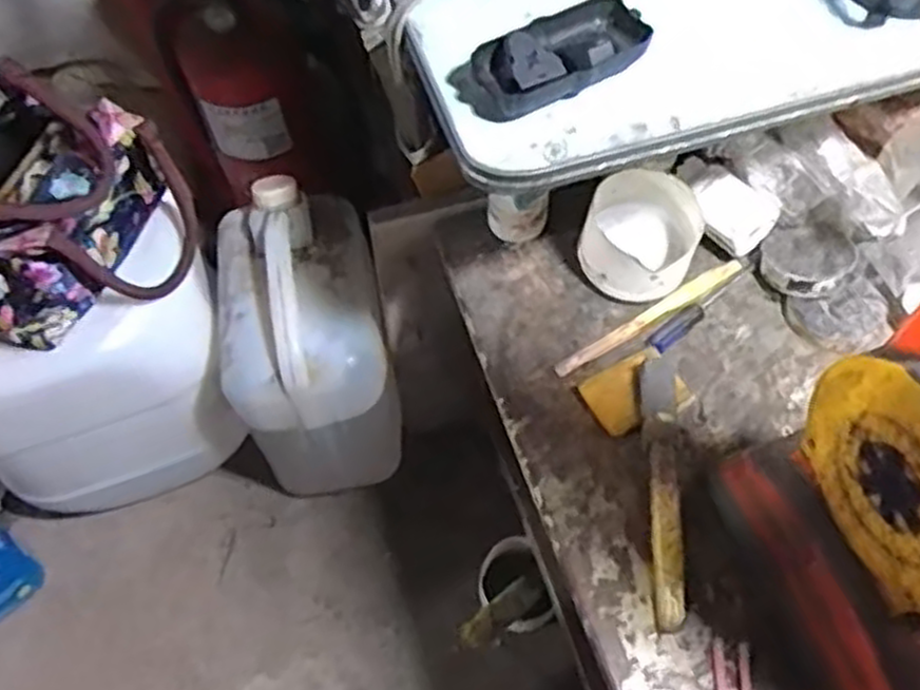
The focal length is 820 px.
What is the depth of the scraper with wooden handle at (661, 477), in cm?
57.4
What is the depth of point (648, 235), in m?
0.620
